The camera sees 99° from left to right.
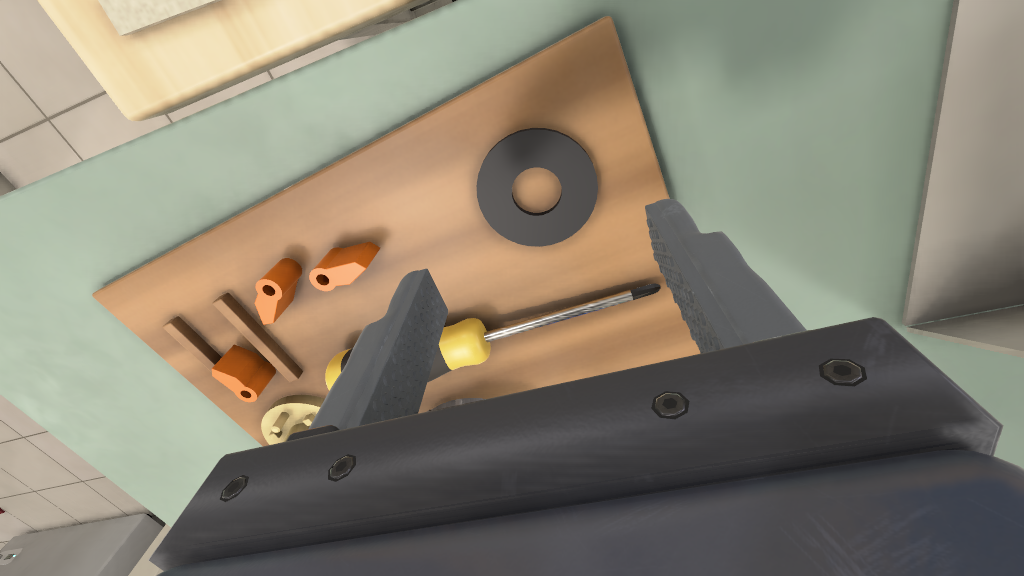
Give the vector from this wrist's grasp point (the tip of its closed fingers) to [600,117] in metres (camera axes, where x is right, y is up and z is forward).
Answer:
(0.031, 0.069, 0.047)

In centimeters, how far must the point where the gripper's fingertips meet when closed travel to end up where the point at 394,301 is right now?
5.1

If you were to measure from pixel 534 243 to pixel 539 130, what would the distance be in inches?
2.27

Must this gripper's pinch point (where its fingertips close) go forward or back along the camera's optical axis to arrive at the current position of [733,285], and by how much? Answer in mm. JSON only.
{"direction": "back", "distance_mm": 62}

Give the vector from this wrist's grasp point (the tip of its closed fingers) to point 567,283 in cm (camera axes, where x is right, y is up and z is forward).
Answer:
(2.2, -0.7, 9.5)

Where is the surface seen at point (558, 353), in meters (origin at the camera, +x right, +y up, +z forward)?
(0.029, -0.041, 0.278)

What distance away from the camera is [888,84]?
197 millimetres

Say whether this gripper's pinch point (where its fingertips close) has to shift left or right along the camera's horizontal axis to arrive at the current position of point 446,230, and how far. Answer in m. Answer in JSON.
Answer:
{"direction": "left", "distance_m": 0.045}

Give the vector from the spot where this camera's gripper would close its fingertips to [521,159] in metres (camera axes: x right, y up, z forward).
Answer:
(-0.005, 0.052, 0.056)

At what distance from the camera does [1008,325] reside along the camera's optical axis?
221mm

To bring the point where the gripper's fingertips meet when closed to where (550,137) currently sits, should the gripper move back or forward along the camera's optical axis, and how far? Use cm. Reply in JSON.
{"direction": "forward", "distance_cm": 4.9}

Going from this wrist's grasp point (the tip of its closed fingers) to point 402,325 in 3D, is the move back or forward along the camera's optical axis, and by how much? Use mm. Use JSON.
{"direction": "back", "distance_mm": 26}

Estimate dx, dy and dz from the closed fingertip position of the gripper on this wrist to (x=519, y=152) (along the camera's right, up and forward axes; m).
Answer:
(-0.006, 0.055, 0.054)

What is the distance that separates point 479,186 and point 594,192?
0.057 metres

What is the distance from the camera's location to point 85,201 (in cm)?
25.1

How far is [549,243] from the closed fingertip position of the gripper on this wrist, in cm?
8.0

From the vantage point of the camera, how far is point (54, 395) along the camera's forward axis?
343 mm

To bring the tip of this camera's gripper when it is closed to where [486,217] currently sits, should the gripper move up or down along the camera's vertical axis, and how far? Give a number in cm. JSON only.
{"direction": "up", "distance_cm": 2.7}

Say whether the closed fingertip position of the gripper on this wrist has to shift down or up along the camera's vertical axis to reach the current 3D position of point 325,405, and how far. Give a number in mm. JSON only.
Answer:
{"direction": "down", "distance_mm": 38}

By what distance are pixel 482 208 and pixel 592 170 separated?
0.189ft
